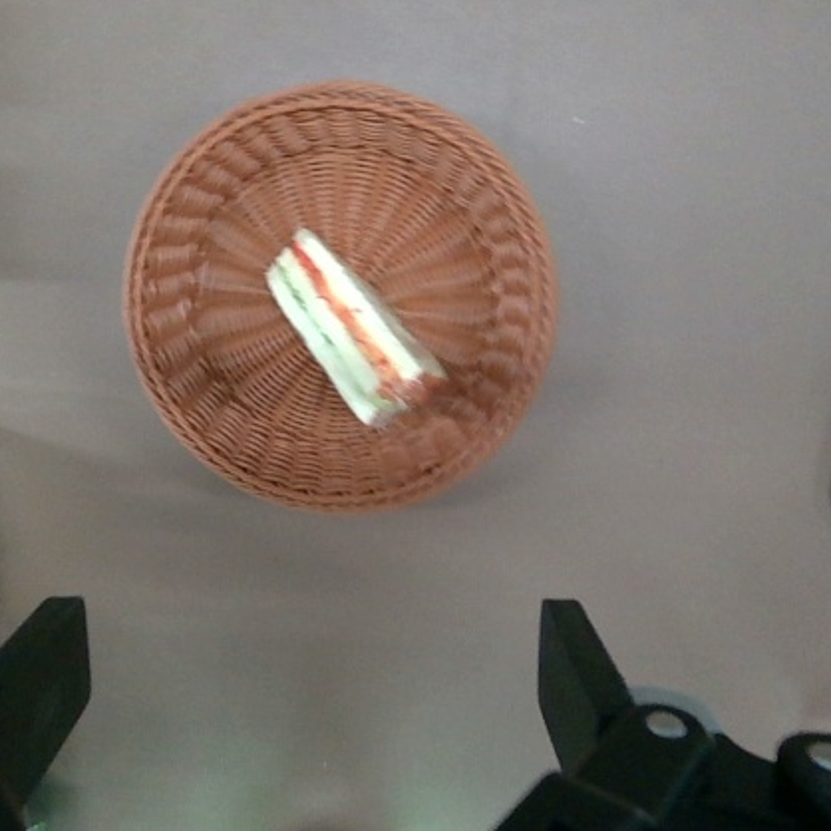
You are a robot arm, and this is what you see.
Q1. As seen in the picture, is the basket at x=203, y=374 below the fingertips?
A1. no

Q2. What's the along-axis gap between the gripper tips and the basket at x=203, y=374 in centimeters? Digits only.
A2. 41.0

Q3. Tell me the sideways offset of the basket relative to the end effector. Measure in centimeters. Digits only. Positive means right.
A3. -11.4

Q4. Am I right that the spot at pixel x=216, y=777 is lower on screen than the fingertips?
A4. yes

